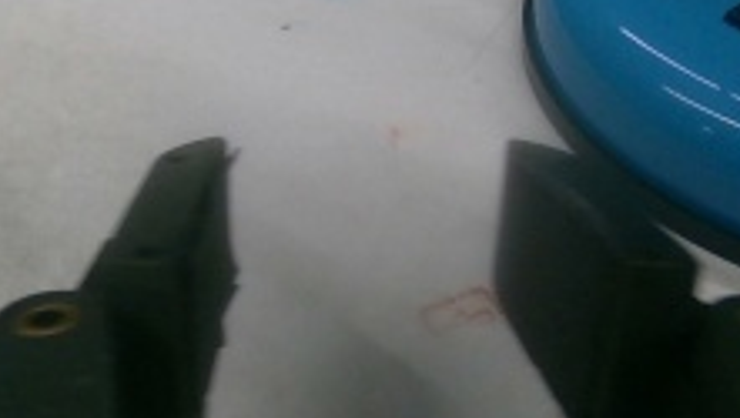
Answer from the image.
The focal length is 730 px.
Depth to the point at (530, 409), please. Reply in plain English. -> The range from the camera to the point at (530, 409) is 12.3cm.
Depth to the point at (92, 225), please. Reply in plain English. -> The range from the camera to the point at (92, 225) is 15.1cm.
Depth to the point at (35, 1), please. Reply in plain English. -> The range from the camera to the point at (35, 1) is 20.6cm.
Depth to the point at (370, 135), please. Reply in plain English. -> The range from the camera to the point at (370, 135) is 16.4cm.
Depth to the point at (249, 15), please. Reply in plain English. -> The range from the camera to the point at (249, 15) is 19.5cm.
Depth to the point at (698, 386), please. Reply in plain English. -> The range from the camera to the point at (698, 386) is 7.1cm.
